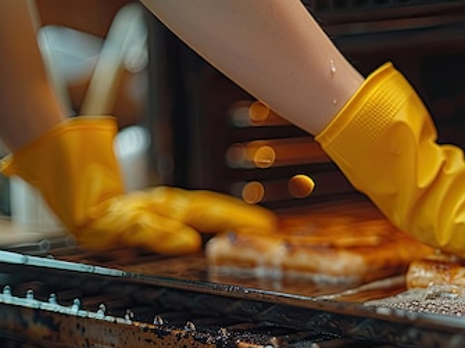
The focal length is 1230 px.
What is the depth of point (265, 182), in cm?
136.5
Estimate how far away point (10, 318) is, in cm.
86.5
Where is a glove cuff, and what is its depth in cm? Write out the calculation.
Pixel: (71, 167)
Endpoints: (3, 174), (114, 154)
Size in pixels = sqrt((114 - 3)**2 + (174 - 154)**2) = 113 px
Real size ~ 9.9 cm
Depth = focal length * real size / size in pixels = 1230 * 9.9 / 113 = 107.8 cm
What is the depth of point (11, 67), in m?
1.084
